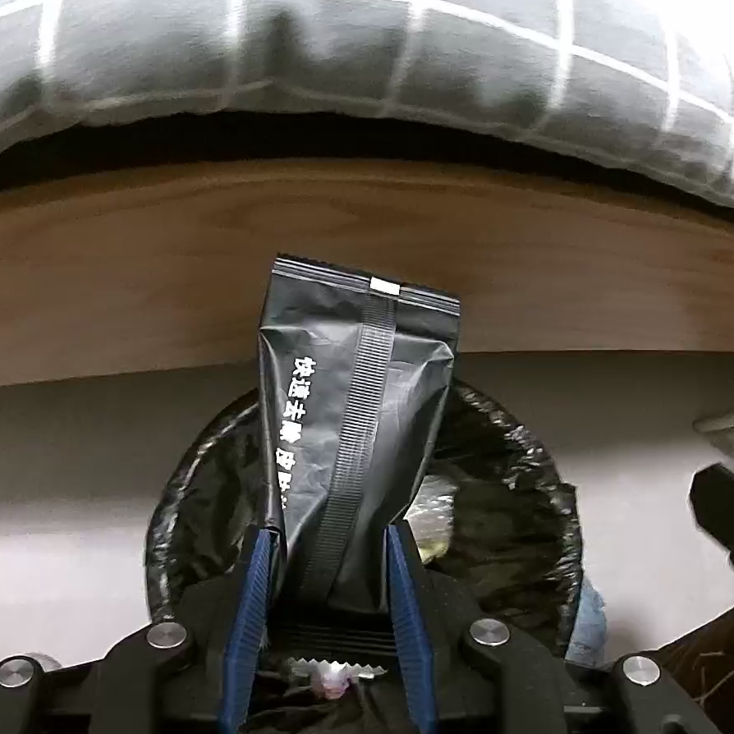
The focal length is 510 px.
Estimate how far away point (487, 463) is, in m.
0.354
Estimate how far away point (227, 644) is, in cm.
7.7
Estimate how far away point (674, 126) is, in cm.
12.6
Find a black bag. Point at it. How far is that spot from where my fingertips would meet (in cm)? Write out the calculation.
Where the fingertips would meet: pixel (324, 553), depth ~ 13.1 cm
Black bag: pixel (359, 351), depth ~ 14.5 cm
Forward = object depth - fingertip depth = 14.5 - 13.1 = 1.4 cm
Right of the fingertips ~ 1.0 cm
Down from the fingertips ~ -5.5 cm
Straight-line distance = sqrt(forward**2 + right**2 + down**2) = sqrt(1.4**2 + 1.0**2 + (-5.5)**2) = 5.8 cm
